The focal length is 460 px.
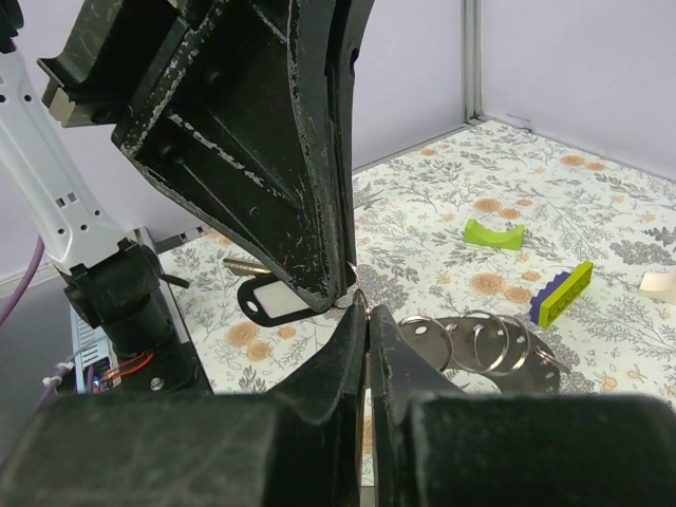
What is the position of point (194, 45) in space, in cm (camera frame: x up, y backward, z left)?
(5.5, -12.4, 3.8)

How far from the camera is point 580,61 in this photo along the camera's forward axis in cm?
74.7

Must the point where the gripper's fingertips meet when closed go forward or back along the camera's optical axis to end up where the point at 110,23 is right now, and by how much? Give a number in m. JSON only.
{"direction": "back", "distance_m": 0.028}

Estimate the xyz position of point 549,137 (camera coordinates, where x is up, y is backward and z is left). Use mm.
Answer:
(227, -866, -415)

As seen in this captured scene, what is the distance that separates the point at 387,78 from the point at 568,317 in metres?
0.611

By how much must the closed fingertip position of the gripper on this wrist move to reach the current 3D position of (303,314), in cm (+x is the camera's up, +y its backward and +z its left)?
(-0.4, -3.0, 2.3)

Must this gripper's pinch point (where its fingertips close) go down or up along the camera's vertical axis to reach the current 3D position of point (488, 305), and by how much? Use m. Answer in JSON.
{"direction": "down", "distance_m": 0.041}

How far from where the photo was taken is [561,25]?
75.1 cm

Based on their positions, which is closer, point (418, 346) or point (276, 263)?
point (276, 263)

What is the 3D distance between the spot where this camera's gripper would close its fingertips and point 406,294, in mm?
422

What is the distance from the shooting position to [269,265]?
0.158 m

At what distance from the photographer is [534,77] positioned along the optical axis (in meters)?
0.844

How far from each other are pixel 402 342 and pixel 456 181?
69.8 cm

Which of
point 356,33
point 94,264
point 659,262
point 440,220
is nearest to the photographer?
point 356,33

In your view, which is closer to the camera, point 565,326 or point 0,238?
point 565,326

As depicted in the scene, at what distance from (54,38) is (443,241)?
59.6 cm

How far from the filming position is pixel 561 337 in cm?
46.5

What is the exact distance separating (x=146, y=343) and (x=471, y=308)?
1.241ft

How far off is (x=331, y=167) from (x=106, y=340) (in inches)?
21.72

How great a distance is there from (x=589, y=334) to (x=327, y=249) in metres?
0.421

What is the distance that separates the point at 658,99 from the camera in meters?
0.656

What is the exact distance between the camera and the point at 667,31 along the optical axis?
60.9cm

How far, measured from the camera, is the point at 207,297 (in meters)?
0.630

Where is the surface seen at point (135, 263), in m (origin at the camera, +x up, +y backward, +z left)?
(-0.011, -0.485, 0.207)

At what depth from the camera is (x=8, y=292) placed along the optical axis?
726 millimetres

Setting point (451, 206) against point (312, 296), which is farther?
point (451, 206)

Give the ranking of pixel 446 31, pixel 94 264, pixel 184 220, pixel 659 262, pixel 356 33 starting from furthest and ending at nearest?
pixel 446 31 → pixel 184 220 → pixel 659 262 → pixel 94 264 → pixel 356 33
